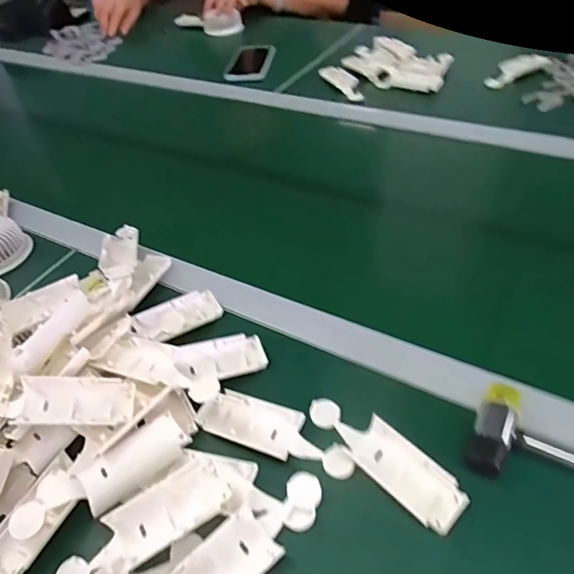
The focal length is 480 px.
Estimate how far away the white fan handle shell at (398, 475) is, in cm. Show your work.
Edge pixels: (319, 398), (458, 519)
Real size parallel to the image plane ≈ 14.1 cm
Apparent size = √((458 − 319)² + (519 − 398)²) = 184 px
Distance from the camera = focal length × real size ÷ apparent size = 480 × 14.1 ÷ 184 = 36.8 cm
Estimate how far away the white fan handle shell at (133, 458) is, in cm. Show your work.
Edge pixels: (86, 499), (181, 429)
Real size parallel to the image plane ≈ 9.2 cm
Apparent size = √((181 − 86)² + (499 − 429)²) = 118 px
Distance from the camera = focal length × real size ÷ apparent size = 480 × 9.2 ÷ 118 = 37.4 cm
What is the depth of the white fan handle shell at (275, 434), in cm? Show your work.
Edge pixels: (201, 406), (355, 463)
Real size parallel to the image plane ≈ 13.4 cm
Apparent size = √((355 − 201)² + (463 − 406)²) = 164 px
Distance from the camera = focal length × real size ÷ apparent size = 480 × 13.4 ÷ 164 = 39.2 cm
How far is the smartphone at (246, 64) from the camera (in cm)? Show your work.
Edge pixels: (224, 79), (275, 48)
Real size parallel to the image plane ≈ 12.1 cm
Apparent size = √((275 − 224)² + (79 − 48)²) = 60 px
Distance from the camera = focal length × real size ÷ apparent size = 480 × 12.1 ÷ 60 = 96.8 cm
